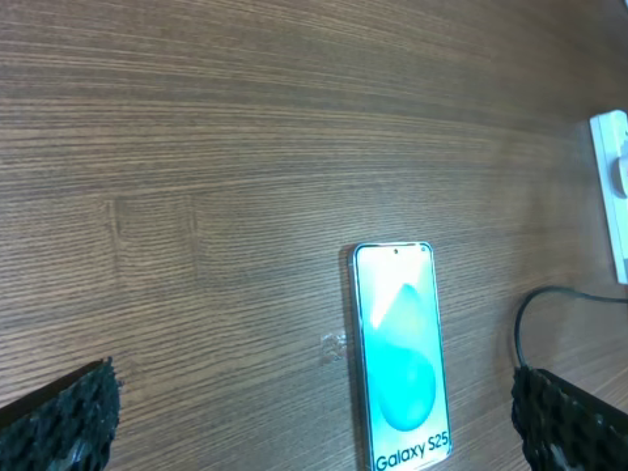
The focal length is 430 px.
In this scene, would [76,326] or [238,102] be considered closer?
[76,326]

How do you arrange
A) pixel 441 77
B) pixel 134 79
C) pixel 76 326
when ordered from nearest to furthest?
pixel 76 326, pixel 134 79, pixel 441 77

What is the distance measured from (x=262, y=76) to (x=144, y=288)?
0.139 metres

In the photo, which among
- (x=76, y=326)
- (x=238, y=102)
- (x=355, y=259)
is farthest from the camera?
(x=355, y=259)

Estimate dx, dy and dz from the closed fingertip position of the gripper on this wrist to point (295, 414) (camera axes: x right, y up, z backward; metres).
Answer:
(-0.012, -0.064, -0.138)

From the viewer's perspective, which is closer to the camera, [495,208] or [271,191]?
[271,191]

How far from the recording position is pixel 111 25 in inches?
8.21

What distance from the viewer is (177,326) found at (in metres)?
0.206

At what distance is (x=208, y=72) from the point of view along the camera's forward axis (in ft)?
0.765

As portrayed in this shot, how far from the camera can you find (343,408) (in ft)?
0.823

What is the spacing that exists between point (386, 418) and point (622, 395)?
0.354 m

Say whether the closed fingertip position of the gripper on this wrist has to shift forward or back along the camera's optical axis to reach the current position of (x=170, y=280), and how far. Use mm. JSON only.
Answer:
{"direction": "forward", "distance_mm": 112}

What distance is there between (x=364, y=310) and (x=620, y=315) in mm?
384

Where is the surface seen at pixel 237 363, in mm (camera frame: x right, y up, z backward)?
(-39, -66, -219)

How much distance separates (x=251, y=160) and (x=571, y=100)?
41.6 cm

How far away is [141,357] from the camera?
196 mm

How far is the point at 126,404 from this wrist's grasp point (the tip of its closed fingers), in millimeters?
133

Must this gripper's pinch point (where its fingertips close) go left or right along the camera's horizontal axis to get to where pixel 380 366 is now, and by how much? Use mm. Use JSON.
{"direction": "right", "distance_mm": 39}

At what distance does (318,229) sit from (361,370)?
0.089 m

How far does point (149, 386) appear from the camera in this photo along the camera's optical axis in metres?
0.196

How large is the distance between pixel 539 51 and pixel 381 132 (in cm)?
27.4

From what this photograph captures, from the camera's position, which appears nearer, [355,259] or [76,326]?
[76,326]

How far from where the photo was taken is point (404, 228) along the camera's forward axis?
0.982ft

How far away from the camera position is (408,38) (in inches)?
13.01

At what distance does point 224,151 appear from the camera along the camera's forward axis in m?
0.232

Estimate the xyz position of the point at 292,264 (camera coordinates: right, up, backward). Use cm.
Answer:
(-1.2, -1.7, -24.6)

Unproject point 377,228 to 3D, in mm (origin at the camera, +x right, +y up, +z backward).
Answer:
(43, 5, -285)
